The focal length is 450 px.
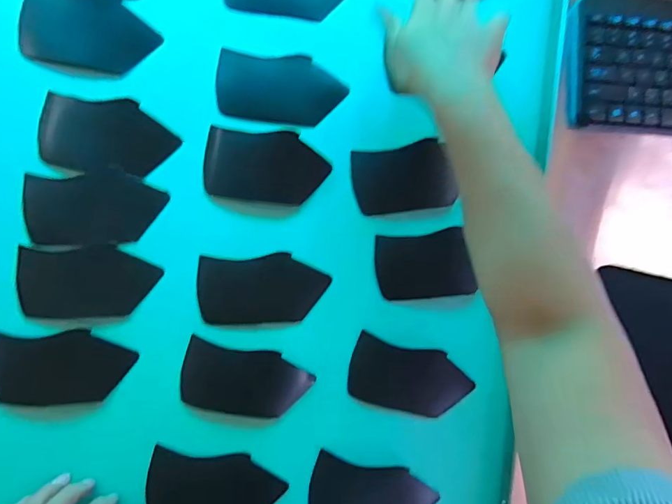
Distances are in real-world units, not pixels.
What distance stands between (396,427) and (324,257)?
19.4 cm

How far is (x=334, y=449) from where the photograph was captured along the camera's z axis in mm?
452

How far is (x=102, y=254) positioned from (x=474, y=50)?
384mm

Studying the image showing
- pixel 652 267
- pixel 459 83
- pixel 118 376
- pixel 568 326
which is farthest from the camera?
pixel 652 267

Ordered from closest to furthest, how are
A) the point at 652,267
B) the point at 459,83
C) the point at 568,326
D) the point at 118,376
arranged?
the point at 568,326, the point at 459,83, the point at 118,376, the point at 652,267

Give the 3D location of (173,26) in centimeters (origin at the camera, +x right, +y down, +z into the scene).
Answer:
(-16.4, -22.9, 47.7)

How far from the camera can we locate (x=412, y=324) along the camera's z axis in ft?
1.517

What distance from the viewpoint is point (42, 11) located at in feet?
1.537

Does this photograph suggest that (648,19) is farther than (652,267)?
No

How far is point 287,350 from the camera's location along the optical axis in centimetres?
45.7

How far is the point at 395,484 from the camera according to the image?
0.445 meters

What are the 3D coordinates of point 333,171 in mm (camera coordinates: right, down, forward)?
(-2, -83, 472)

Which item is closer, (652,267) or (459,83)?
(459,83)

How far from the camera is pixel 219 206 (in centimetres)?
46.4

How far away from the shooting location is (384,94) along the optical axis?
1.571 feet

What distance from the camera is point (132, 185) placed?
45.8cm

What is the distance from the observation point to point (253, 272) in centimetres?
45.7

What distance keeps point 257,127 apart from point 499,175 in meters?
0.248

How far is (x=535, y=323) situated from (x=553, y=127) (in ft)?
0.828

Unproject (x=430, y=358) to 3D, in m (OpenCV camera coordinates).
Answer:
(0.099, 0.113, 0.461)

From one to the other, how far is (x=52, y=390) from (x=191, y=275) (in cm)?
16.6

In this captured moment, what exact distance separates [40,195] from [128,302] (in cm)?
13.1

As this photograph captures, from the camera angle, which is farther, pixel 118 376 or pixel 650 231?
pixel 650 231
